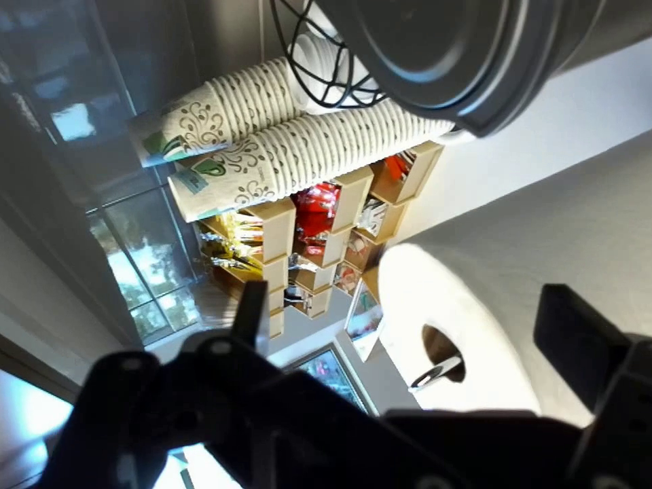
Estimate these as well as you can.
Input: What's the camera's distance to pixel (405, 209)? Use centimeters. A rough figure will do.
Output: It's 97 cm away.
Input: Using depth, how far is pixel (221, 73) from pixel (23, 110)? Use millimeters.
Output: It's about 269 mm.
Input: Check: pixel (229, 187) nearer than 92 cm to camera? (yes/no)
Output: Yes
